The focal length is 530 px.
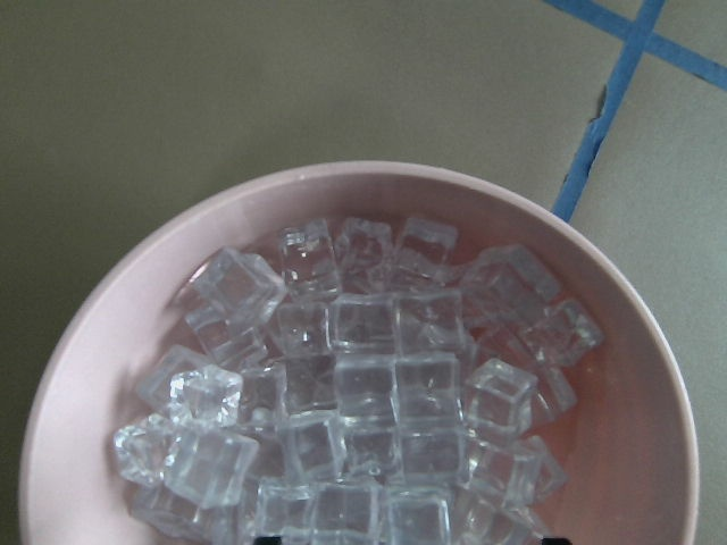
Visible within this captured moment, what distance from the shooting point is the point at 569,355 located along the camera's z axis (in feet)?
0.608

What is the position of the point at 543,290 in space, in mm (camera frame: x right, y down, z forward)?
(63, 7, 184)

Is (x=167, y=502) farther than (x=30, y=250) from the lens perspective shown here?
No

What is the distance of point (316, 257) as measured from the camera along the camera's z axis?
0.198 meters

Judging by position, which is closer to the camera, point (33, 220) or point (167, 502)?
point (167, 502)

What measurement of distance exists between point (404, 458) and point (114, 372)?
107mm

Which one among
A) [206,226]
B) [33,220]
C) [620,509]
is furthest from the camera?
[33,220]

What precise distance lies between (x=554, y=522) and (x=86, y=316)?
195 mm

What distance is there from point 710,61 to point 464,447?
225 mm

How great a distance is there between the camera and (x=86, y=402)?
170mm

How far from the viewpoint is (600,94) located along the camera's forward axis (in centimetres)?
25.5

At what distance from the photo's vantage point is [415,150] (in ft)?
0.822

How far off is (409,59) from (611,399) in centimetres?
17.1

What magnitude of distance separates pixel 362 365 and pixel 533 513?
0.097 metres

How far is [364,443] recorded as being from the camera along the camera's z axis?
0.634ft

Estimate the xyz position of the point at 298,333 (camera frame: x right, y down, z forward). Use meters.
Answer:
(-0.025, 0.023, 0.197)

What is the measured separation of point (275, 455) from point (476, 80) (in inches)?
7.48

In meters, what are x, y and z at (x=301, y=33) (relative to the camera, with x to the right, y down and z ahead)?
(-0.029, -0.110, 0.244)

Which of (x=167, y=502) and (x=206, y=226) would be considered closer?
(x=206, y=226)

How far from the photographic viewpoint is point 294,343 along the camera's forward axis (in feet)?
0.645

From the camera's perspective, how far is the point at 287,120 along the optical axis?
246mm

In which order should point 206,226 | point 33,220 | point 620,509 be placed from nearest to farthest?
point 206,226 → point 620,509 → point 33,220

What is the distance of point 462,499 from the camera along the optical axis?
7.71 inches
